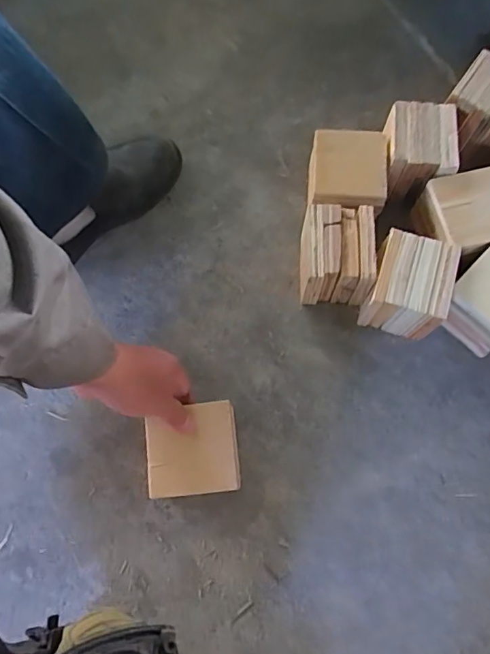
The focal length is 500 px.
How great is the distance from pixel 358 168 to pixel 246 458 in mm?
382

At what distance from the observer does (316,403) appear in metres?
0.614

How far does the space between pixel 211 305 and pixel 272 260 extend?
103mm

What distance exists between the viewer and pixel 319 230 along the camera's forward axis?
592 mm

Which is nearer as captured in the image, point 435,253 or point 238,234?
point 435,253

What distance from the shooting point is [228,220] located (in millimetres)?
697

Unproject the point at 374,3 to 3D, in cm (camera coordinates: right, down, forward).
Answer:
(21.7, -54.0, 85.1)

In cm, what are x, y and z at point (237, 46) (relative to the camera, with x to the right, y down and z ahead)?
(-1.2, -44.9, 81.1)

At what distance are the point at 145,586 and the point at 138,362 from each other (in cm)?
27.7

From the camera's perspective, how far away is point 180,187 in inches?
27.58

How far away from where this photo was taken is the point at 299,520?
572 mm

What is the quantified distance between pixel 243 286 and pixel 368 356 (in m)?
0.184

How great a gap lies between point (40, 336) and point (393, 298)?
376 millimetres

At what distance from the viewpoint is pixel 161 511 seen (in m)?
0.572

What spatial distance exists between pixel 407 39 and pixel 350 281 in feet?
1.531

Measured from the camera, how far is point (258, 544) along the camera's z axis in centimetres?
56.5

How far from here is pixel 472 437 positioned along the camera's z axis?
604 millimetres

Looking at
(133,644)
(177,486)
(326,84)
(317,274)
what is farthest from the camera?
(326,84)

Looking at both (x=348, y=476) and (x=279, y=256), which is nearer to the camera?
(x=348, y=476)

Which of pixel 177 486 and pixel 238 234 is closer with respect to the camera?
pixel 177 486

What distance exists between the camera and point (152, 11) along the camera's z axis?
0.826 metres

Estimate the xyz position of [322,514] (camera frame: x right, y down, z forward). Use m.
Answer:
(0.089, 0.214, 0.572)

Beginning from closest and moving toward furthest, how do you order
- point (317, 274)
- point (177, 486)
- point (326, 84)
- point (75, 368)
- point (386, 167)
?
point (75, 368) < point (177, 486) < point (317, 274) < point (386, 167) < point (326, 84)
